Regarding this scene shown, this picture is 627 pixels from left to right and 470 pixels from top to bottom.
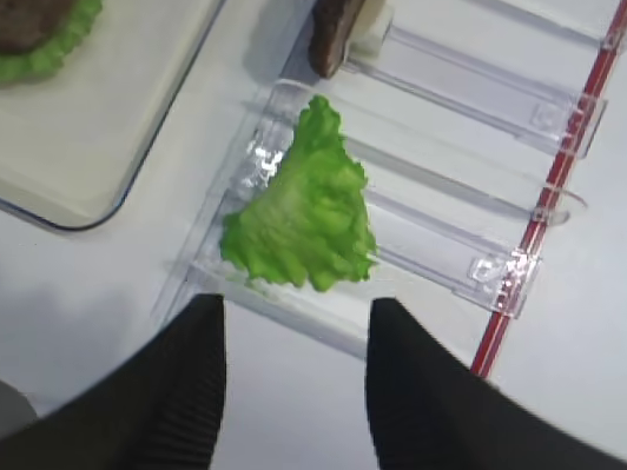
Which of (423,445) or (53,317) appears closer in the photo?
(423,445)

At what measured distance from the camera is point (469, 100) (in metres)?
0.348

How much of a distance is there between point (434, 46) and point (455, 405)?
311 mm

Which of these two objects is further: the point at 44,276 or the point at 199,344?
the point at 44,276

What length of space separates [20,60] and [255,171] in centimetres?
14.8

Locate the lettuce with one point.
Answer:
(303,204)

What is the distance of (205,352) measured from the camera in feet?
0.326

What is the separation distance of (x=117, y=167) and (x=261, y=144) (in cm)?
8.7

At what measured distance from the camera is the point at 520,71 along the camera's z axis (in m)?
0.349

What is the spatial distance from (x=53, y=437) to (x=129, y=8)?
340 mm

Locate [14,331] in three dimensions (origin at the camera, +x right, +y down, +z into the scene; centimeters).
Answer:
(-17.3, 5.6, 33.6)

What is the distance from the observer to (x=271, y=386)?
13.10 inches

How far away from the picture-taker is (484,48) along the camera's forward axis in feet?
1.151

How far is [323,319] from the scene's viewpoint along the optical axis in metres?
0.336

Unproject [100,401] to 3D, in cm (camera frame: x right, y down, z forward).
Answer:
(-2.8, 2.2, 7.6)

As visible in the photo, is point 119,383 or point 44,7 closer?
point 119,383

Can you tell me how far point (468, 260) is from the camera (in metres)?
0.339

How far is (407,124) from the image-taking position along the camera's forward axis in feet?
1.138
